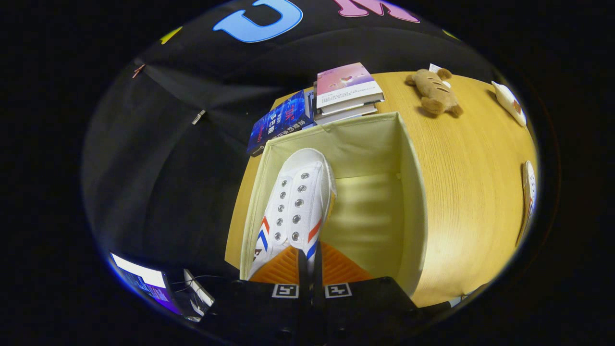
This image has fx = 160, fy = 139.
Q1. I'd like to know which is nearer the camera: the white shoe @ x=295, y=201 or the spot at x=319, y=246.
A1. The spot at x=319, y=246.

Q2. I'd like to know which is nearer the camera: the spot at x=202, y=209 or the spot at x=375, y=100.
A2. The spot at x=375, y=100.

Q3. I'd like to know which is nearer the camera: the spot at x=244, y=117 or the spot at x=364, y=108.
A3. The spot at x=364, y=108.

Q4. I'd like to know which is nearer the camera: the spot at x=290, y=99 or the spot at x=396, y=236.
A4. The spot at x=396, y=236.

